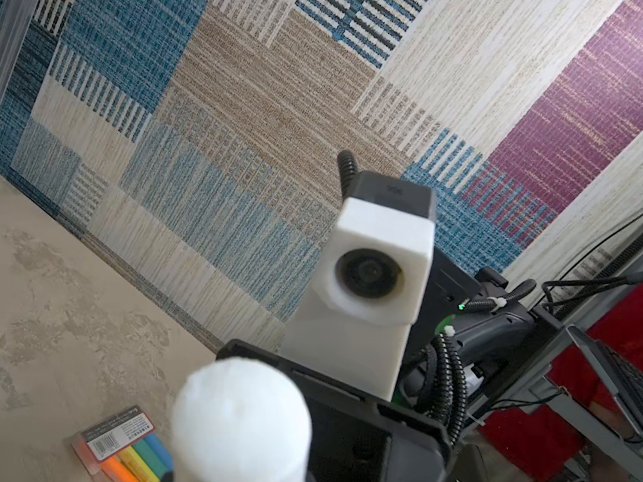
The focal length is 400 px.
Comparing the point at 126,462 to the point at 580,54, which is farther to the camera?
the point at 580,54

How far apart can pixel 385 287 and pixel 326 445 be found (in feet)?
0.209

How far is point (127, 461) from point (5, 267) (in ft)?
1.045

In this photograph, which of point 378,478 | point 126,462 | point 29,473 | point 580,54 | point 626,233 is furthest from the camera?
point 626,233

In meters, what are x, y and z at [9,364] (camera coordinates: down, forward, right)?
(0.130, 0.381, -0.352)

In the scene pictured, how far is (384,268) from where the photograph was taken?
14.2 centimetres

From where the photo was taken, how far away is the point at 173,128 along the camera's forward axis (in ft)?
2.193

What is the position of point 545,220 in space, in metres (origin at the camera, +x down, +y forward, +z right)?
(-0.025, 0.672, 0.317)

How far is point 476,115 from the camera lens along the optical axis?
645 millimetres

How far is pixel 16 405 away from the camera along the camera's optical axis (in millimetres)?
353

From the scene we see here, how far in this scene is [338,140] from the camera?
659mm

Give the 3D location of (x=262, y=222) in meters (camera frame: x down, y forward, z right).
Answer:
(-0.030, 0.691, -0.109)

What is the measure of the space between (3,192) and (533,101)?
0.840 metres

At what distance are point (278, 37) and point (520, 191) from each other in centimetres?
42.1

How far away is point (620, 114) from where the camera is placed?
64.0cm

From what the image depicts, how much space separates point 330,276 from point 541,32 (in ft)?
2.010

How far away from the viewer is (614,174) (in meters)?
0.656

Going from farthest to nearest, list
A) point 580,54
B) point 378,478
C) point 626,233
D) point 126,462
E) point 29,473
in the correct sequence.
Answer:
point 626,233 > point 580,54 > point 126,462 > point 29,473 > point 378,478

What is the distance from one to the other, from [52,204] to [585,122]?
890 mm

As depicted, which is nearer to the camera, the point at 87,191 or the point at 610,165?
the point at 610,165

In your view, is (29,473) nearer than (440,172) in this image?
Yes

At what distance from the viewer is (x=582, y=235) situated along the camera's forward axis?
2.217 ft

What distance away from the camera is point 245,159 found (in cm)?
67.2
